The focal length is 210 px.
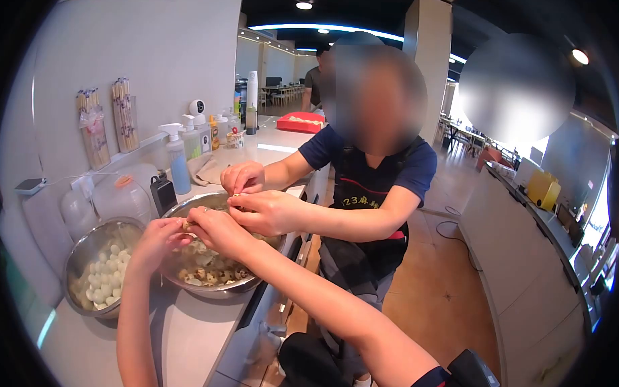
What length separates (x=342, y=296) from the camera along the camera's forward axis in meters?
0.242

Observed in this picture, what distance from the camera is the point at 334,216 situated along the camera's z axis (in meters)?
0.394

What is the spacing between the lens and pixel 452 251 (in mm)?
1550

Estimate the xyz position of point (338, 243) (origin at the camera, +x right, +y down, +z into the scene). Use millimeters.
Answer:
(100, 172, 689)

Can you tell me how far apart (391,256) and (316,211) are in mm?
472

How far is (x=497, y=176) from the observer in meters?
1.195

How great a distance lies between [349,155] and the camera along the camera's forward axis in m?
0.668

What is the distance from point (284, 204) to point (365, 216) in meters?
0.184

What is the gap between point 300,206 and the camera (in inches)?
14.04

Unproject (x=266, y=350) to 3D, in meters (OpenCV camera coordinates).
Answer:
(-0.141, 0.511, 0.517)

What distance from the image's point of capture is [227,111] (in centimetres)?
103.7

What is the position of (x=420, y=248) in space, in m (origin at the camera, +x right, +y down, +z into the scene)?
(1.016, 0.509, 1.657)

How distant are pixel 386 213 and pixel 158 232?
0.461 meters

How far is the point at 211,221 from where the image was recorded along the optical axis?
0.279 m

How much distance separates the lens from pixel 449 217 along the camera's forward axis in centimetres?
200.7
